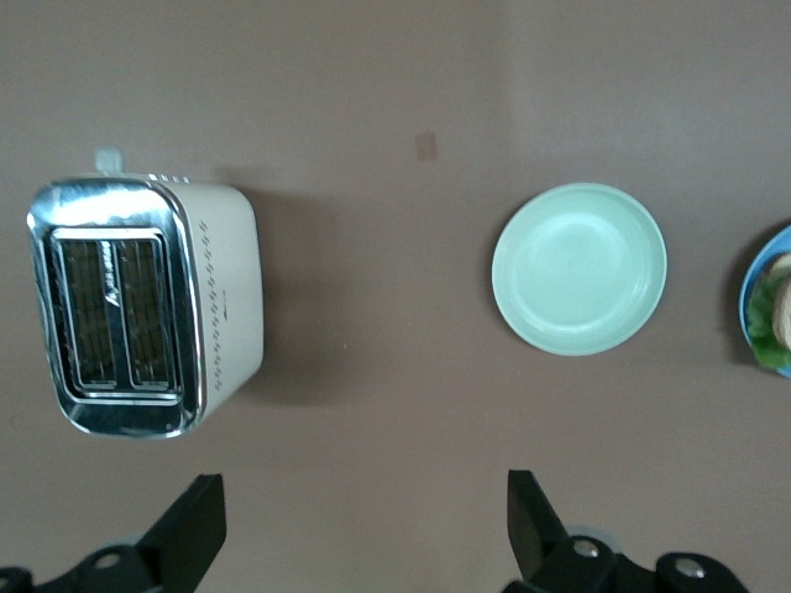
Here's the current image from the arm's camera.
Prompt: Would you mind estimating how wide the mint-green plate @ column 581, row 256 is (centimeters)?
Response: 20.0 cm

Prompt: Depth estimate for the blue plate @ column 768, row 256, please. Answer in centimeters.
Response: 54.3 cm

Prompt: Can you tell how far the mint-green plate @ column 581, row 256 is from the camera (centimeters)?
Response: 56.8 cm

